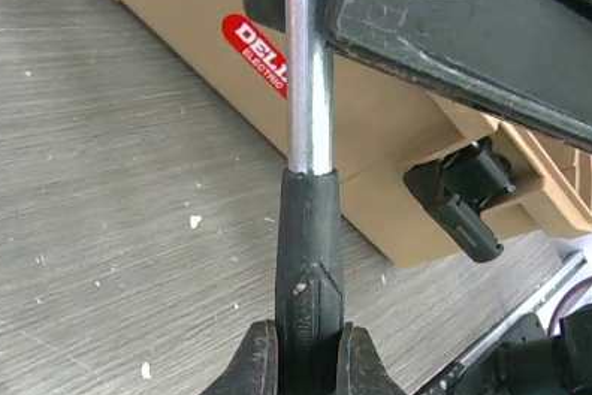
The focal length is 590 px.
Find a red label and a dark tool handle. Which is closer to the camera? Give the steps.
Red label: pixel (241, 32), depth: about 37.1 cm
Dark tool handle: pixel (310, 304), depth: about 13.1 cm
Comparison: 13.1 < 37.1
Answer: dark tool handle
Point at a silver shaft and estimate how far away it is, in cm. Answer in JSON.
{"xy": [304, 47], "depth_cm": 11.2}
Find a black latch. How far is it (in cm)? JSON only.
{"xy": [467, 171], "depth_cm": 36.1}
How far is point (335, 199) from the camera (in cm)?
12.7
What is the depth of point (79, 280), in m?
0.327
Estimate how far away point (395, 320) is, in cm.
49.8
